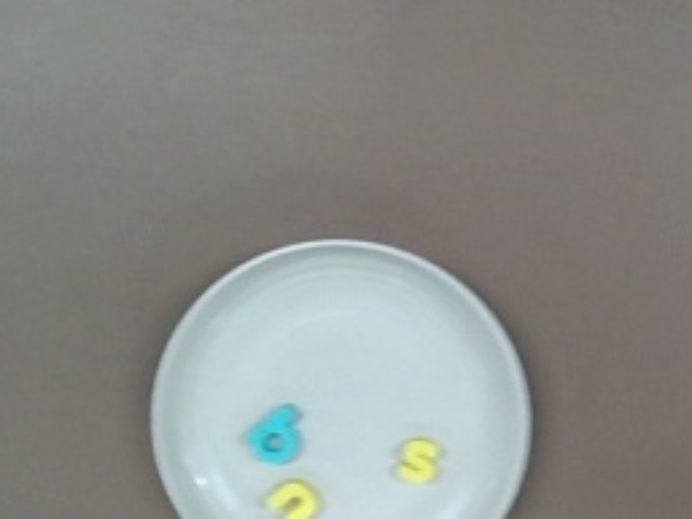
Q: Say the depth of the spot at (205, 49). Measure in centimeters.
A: 57.2 cm.
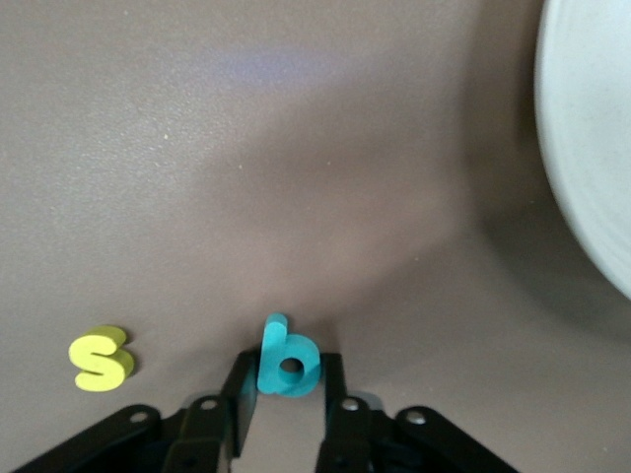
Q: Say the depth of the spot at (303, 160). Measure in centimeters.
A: 13.8 cm.
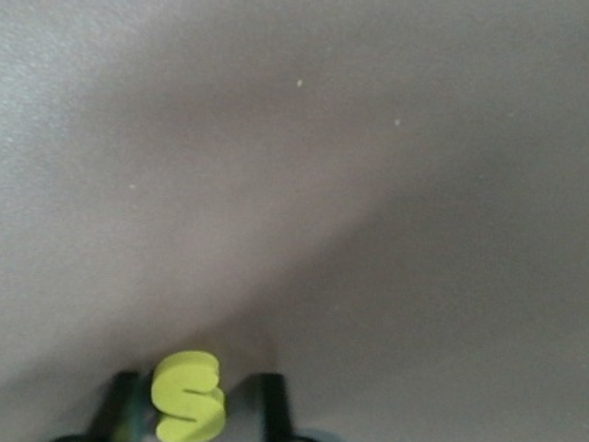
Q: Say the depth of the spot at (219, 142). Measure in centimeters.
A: 14.2 cm.
